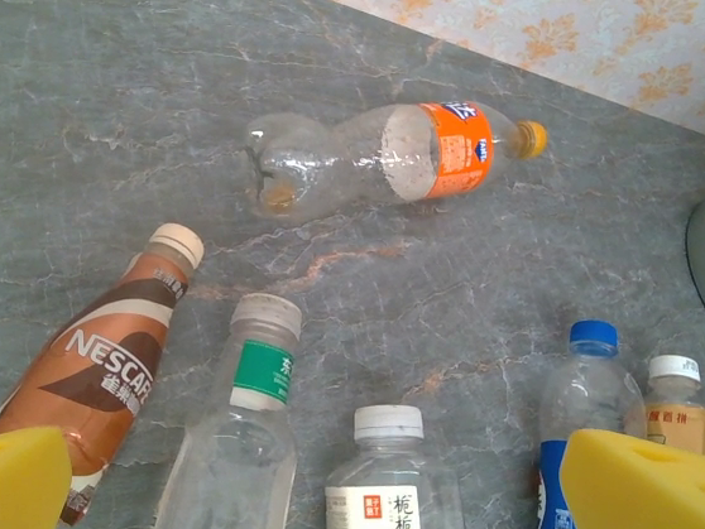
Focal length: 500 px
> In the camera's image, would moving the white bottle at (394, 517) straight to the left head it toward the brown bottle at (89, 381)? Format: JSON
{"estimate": "yes"}
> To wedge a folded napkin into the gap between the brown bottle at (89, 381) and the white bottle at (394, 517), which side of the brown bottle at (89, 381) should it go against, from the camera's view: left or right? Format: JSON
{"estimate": "right"}
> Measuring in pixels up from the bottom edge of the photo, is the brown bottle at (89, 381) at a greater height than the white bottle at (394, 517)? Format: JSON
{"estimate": "yes"}
